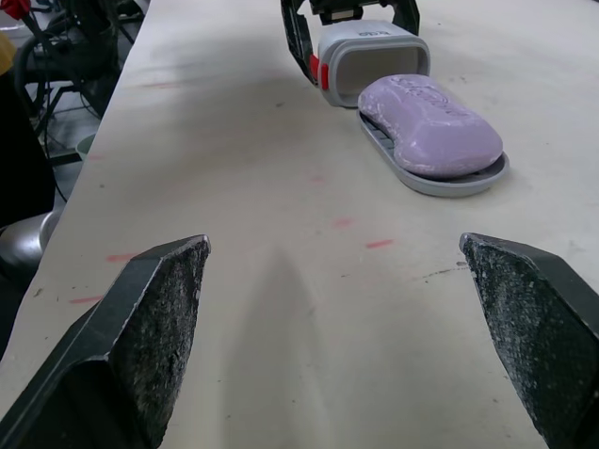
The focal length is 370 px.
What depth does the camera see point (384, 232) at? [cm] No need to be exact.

14 centimeters.

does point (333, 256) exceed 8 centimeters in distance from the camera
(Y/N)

Y.

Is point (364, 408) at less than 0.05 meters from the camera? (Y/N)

N.

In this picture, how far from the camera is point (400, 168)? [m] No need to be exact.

0.17 meters.

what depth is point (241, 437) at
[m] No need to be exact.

0.09 meters.

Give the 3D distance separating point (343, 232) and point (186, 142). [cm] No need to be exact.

12 centimeters.

